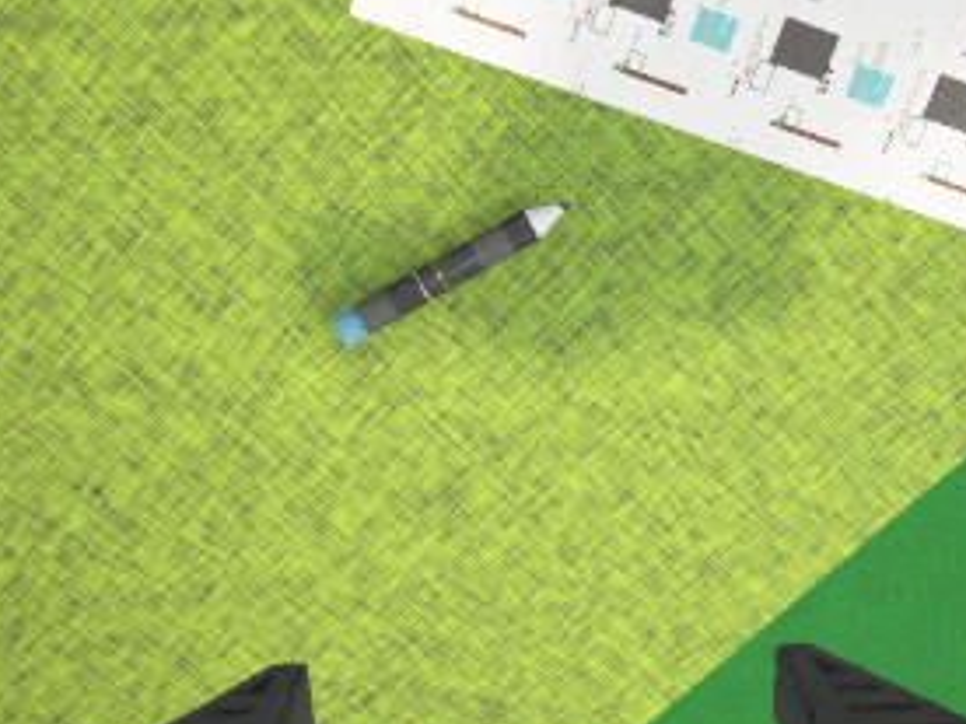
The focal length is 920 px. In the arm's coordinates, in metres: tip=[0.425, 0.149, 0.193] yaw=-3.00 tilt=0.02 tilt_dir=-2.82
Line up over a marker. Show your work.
Marker: at (446, 274)
Where the gripper would land: (518, 317)
Error right in the picture ≈ -0.030 m
Error up in the picture ≈ 0.024 m
Picture right, in the arm's axes = (cos(yaw), sin(yaw)) = (cos(-3.00), sin(-3.00)) = (-0.990, -0.141)
Picture up, in the arm's axes = (-sin(yaw), cos(yaw)) = (0.141, -0.990)
Move = error right × picture right + error up × picture up = -0.030 × (-0.990, -0.141) + 0.024 × (0.141, -0.990) = (0.033, -0.020) m
New position = tip + move = (0.425, 0.149) + (0.033, -0.020) = (0.458, 0.129) m
Length of the move = √(0.033² + (-0.020)²) = 0.039 m
Already lined up (within 0.02 m)? 0.039 ≥ 0.02, so no
